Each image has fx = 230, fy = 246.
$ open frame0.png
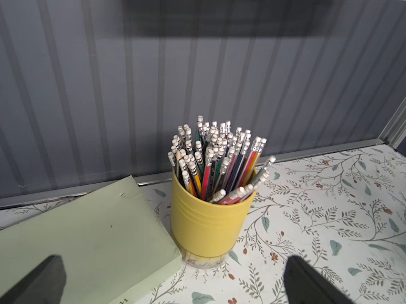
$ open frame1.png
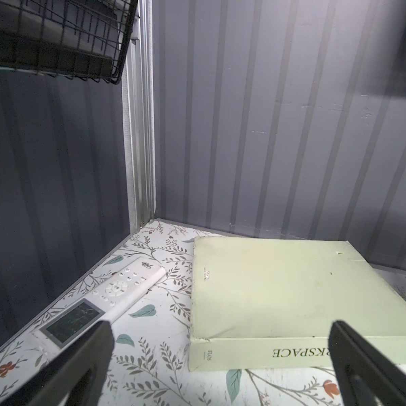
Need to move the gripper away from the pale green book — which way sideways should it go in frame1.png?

left

